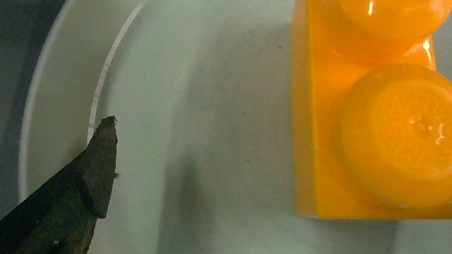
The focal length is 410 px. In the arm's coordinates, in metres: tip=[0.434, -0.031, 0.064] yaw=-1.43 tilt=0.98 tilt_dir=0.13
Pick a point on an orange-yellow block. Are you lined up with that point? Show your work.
Orange-yellow block: pixel (393, 149)
Going straight down, the gripper lands at: (272, 181)
Error right in the image ≈ 0.019 m
Error up in the image ≈ -0.005 m, after correcting for the viewing angle (in raw pixels, the point is above the landing spot)
Image right, in the arm's axes = (cos(yaw), sin(yaw)) = (cos(-1.43), sin(-1.43)) = (0.140, -0.990)
Image up, in the arm's axes = (-sin(yaw), cos(yaw)) = (0.990, 0.140)
Move = error right · image right + error up · image up = 0.019 · (0.140, -0.990) + (-0.005) · (0.990, 0.140) = (-0.002, -0.020) m
New position = tip + move = (0.434, -0.031) + (-0.002, -0.020) = (0.432, -0.051) m
Distance to move = √((-0.002)² + (-0.020)²) = 0.02010 m
Lined up (within 0.02 m)? 0.02010 ≥ 0.02, so no
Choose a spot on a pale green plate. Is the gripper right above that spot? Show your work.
Pale green plate: pixel (169, 43)
Going straight down, the gripper lands at: (272, 181)
Error right in the image ≈ -0.033 m
Error up in the image ≈ 0.045 m
Image right, in the arm's axes = (cos(yaw), sin(yaw)) = (cos(-1.43), sin(-1.43)) = (0.140, -0.990)
Image up, in the arm's axes = (-sin(yaw), cos(yaw)) = (0.990, 0.140)
Move = error right · image right + error up · image up = -0.033 · (0.140, -0.990) + 0.045 · (0.990, 0.140) = (0.040, 0.039) m
New position = tip + move = (0.434, -0.031) + (0.040, 0.039) = (0.474, 0.008) m
Distance to move = √(0.040² + 0.039²) = 0.056 m
Lined up (within 0.02 m)? 0.056 ≥ 0.02, so no
